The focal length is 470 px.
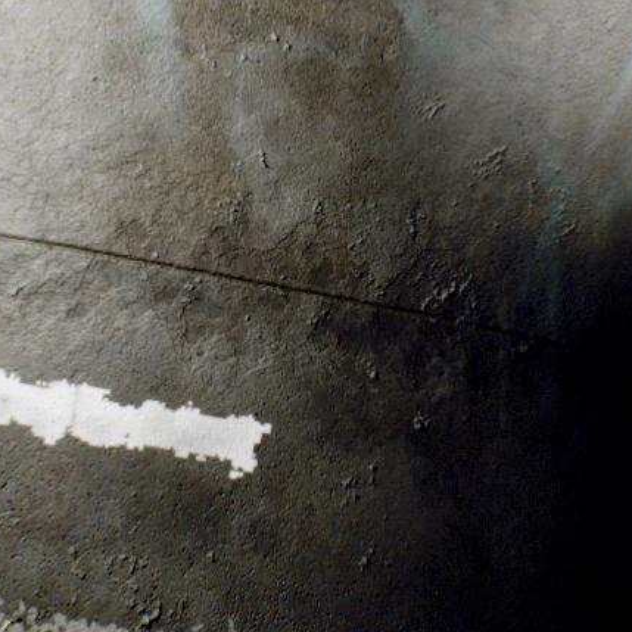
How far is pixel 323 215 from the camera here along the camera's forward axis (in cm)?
146

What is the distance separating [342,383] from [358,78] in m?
0.93

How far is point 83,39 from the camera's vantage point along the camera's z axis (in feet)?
4.26

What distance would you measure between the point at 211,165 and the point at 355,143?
0.46 meters

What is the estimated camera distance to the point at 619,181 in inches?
65.2

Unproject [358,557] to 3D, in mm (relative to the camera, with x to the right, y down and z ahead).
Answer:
(104, 626, 1304)

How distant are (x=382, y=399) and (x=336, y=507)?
0.32m

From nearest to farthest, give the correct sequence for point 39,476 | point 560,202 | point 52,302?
point 39,476 < point 52,302 < point 560,202

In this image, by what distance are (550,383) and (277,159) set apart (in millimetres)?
1105

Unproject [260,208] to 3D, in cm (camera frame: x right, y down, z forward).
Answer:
(-18, -34, 143)

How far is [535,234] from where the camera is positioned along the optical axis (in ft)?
5.25

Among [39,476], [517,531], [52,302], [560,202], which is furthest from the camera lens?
[560,202]

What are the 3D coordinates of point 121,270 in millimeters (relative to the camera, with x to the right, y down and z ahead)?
(-577, -137, 1336)

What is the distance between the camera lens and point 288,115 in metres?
1.42

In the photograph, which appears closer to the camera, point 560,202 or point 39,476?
point 39,476

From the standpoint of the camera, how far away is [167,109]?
136 centimetres

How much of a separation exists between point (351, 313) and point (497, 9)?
1.02 metres

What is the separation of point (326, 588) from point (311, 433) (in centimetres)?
38

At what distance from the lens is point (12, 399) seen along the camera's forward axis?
121 cm

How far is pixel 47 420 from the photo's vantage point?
122 cm

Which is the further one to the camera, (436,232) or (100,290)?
(436,232)

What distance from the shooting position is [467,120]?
4.92 ft
